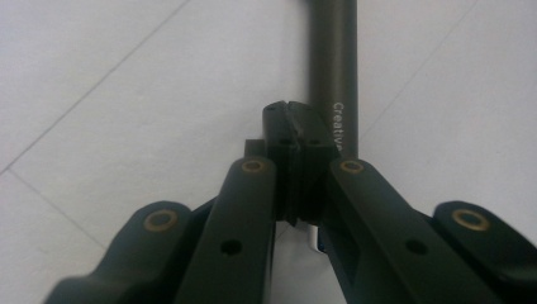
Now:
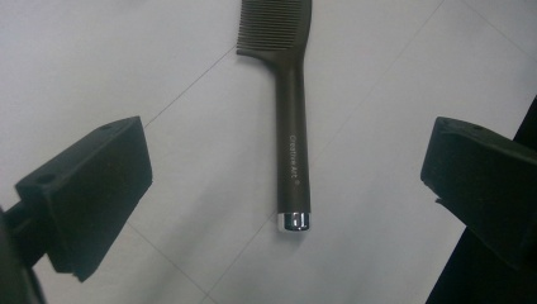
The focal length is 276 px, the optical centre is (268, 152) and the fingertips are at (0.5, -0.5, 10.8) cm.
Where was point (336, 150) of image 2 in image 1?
[392, 123]
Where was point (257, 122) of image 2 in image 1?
[279, 76]
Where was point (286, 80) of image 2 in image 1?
[329, 8]
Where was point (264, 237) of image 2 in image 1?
[285, 249]
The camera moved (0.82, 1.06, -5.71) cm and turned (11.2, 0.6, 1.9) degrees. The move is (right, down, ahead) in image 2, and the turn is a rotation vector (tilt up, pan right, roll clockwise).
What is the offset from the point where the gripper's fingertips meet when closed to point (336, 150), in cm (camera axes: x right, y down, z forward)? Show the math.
Same point in image 1: (392, 123)
Lens distortion: small
Without the rotation = (392, 123) rotated by (-11.2, -0.6, -1.9) degrees = (388, 173)
Shift in x = 388 - 336 = 52 px
Pixels from centre = 388 - 268 = 120 px
Depth = (focal length * move right - pixels from centre * move ahead) / shift = (276 * 0.82 - 120 * (-5.71)) / 52 = (226.32 - (-685.2)) / 52 = 911.52 / 52 = 17.5 cm
Right of the camera = (x - centre x) * depth / focal length = (336 - 268) * 17.5 / 276 = 4.3 cm
Down from the camera = (y - centre y) * depth / focal length = (150 - 152) * 17.5 / 276 = -0.1 cm
From the fingertips = (right, down, depth) - fingertips = (4.3, -0.1, 17.5) - (0.5, -0.5, 10.8) = (3.8, 0.4, 6.7) cm
If I closed now, would that point be between the fingertips? no
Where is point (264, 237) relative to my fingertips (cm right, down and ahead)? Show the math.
Same point in image 1: (285, 249)
Lens distortion: small
Without the rotation = (285, 249) rotated by (-11.2, -0.6, -1.9) degrees = (288, 314)
Shift in y = 314 - 237 = 77 px
Pixels from centre = 314 - 152 = 162 px
Depth = (focal length * move down - pixels from centre * move ahead) / shift = (276 * 1.06 - 162 * (-5.71)) / 77 = (292.56 - (-925.02)) / 77 = 1217.58 / 77 = 15.8 cm
Right of the camera = (x - centre x) * depth / focal length = (264 - 268) * 15.8 / 276 = -0.2 cm
Down from the camera = (y - centre y) * depth / focal length = (237 - 152) * 15.8 / 276 = 4.9 cm
From the fingertips = (right, down, depth) - fingertips = (-0.2, 4.9, 15.8) - (0.5, -0.5, 10.8) = (-0.7, 5.4, 5.0) cm
If I closed now, would that point be between the fingertips? no
